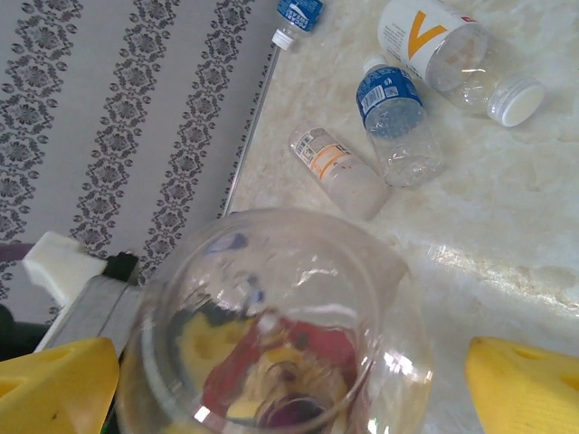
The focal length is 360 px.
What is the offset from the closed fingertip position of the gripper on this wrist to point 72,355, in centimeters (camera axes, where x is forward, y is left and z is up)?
(-1.6, 4.9, 0.5)

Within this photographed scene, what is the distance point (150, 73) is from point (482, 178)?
22.42 inches

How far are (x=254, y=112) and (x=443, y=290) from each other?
56.3 cm

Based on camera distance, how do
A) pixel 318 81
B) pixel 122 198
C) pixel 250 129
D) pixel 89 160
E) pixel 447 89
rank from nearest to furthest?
pixel 447 89 → pixel 318 81 → pixel 89 160 → pixel 122 198 → pixel 250 129

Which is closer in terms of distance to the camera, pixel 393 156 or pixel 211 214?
pixel 393 156

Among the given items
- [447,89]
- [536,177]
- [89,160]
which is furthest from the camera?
[89,160]

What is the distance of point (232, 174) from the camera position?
77.7 centimetres

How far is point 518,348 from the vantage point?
0.275 ft

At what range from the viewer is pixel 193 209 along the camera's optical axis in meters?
0.747

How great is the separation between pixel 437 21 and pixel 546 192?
18.1cm

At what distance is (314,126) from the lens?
0.538m

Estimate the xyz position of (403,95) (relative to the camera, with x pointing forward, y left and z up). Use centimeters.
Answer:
(36.0, -11.6, 12.7)

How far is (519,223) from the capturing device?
0.301 meters

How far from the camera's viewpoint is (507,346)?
0.275 feet

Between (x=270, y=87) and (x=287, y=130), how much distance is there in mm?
123

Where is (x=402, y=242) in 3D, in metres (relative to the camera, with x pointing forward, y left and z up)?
(0.385, -0.122, -0.024)

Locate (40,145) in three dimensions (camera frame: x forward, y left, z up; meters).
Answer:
(0.566, 0.401, 0.122)

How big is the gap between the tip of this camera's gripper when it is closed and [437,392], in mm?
296

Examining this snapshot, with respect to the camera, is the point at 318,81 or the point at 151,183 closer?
the point at 318,81

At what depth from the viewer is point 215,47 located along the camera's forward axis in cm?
68.5

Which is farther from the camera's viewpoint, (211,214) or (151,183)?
(211,214)

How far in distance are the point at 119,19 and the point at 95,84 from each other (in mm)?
115

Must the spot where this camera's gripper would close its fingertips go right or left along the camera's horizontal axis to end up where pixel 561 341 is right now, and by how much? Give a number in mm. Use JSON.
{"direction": "right", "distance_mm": 204}

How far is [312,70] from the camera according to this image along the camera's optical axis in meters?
0.568

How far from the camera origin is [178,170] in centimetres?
70.8

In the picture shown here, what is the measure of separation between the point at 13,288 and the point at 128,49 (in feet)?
1.468

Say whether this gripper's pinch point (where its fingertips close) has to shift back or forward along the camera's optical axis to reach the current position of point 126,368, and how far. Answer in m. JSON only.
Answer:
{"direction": "forward", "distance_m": 0.023}
